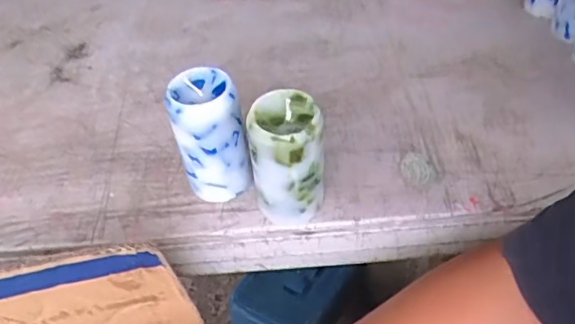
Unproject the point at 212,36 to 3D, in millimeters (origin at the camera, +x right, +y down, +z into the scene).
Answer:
(-84, -139, 608)

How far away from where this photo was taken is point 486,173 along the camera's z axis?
16.68 inches

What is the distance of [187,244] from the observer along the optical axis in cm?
41.3

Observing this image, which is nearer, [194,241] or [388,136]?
[194,241]

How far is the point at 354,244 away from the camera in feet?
1.357

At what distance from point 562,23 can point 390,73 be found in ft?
0.622

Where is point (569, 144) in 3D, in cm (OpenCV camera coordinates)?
(22.8, -1.4, 44.3)

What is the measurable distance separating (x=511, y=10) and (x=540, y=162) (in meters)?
0.252

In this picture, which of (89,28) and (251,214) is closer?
(251,214)

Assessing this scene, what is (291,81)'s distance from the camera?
1.778 ft

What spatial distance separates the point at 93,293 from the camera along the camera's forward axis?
13.87 inches

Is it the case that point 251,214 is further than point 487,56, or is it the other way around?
point 487,56

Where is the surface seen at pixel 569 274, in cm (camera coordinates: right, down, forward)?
(15.3, 6.1, 29.7)

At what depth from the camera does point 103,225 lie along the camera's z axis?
1.387ft

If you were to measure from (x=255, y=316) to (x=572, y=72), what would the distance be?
25.87 inches

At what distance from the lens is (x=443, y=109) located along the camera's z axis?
483mm

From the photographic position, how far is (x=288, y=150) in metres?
0.345

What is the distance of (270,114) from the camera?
36.0cm

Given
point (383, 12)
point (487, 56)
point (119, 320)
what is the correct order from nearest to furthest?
point (119, 320), point (487, 56), point (383, 12)

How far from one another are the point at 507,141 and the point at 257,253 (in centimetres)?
22.0

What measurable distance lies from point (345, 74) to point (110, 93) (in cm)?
23.1

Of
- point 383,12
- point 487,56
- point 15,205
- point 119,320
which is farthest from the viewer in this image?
point 383,12

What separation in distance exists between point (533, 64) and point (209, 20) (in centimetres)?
35.1
